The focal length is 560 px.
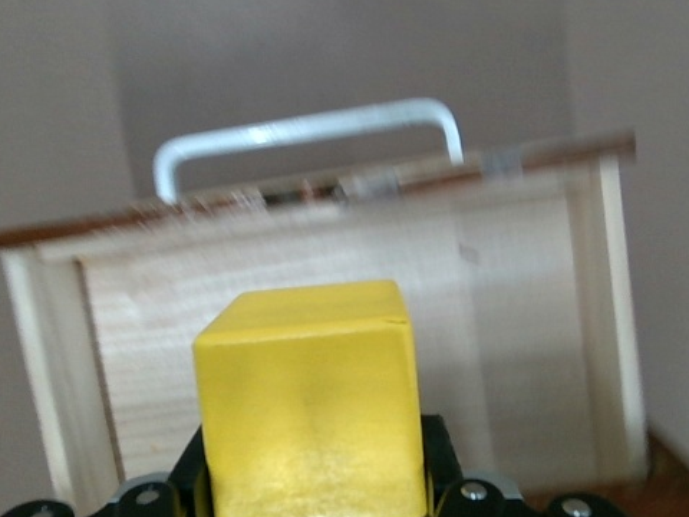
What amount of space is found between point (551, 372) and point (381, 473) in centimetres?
25.3

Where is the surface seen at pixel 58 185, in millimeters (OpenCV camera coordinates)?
(-225, -57, 439)

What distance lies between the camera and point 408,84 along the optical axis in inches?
16.80

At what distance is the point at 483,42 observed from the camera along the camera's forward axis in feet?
1.381

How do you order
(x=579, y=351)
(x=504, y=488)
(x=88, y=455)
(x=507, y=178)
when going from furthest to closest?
1. (x=579, y=351)
2. (x=88, y=455)
3. (x=507, y=178)
4. (x=504, y=488)

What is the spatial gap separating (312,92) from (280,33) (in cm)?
5.0

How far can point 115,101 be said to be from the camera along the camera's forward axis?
1.401ft

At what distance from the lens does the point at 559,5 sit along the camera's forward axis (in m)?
0.415

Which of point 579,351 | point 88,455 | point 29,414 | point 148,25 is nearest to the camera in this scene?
point 88,455

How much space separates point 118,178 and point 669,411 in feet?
1.643

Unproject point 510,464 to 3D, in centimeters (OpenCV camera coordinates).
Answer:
(10.7, 13.3, 36.0)

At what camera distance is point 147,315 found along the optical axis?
346mm

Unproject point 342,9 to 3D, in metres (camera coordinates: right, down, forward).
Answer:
(-0.001, -0.190, 0.415)

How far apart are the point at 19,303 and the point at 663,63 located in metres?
0.475

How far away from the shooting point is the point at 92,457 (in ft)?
1.089

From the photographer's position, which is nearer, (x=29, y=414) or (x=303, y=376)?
(x=303, y=376)

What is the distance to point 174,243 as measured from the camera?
0.339 m

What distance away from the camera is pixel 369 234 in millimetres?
339

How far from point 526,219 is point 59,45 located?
0.364 m

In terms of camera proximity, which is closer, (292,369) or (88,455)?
(292,369)

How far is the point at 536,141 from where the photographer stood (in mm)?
436

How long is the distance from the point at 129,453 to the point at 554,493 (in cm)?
26.9

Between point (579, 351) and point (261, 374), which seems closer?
point (261, 374)
